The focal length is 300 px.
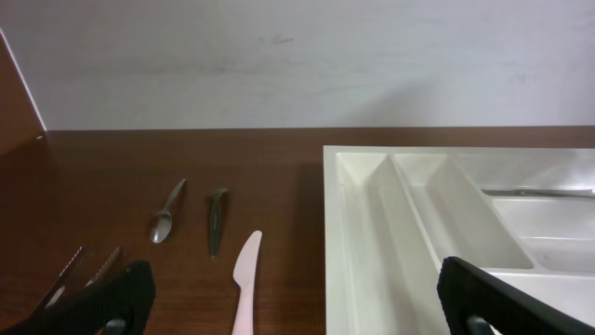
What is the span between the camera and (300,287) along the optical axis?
0.289 meters

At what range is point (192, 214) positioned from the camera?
386mm

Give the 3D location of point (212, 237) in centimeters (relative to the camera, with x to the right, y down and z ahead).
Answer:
(-9.9, 8.0, 34.7)

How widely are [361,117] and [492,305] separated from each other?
55.9cm

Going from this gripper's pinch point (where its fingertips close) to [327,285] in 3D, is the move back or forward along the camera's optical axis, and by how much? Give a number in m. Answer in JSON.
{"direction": "forward", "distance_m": 0.128}

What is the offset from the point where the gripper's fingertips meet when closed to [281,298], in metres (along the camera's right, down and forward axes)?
(-0.015, 0.087, 0.184)

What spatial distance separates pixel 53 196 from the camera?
42.5cm

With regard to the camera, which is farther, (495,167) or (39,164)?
(39,164)

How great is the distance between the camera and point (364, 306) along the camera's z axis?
27.5cm

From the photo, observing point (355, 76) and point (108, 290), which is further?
point (355, 76)

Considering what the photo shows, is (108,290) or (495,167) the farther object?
(495,167)

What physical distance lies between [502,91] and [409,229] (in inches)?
17.22

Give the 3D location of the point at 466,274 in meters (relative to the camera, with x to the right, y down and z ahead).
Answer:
(0.046, 0.029, 0.081)

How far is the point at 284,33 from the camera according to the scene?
20.99 inches

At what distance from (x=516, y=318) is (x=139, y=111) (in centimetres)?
66.7

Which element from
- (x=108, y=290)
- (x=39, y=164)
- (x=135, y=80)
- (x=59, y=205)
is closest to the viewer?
(x=108, y=290)

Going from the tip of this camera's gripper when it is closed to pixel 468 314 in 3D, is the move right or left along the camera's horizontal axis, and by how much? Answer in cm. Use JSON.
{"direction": "right", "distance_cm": 4.7}

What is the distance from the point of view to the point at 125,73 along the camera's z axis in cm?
56.7

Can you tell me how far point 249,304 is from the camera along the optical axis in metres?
0.271

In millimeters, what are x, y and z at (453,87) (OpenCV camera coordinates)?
(296, -156, 575)

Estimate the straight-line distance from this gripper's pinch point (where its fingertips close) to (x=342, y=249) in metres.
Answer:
0.170

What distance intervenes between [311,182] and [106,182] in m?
0.310

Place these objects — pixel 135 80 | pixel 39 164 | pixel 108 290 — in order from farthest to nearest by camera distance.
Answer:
pixel 135 80
pixel 39 164
pixel 108 290

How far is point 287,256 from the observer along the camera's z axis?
323mm

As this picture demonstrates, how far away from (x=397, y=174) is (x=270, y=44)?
13.00 inches

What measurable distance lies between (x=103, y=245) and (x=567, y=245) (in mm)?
516

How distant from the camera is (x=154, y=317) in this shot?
0.864ft
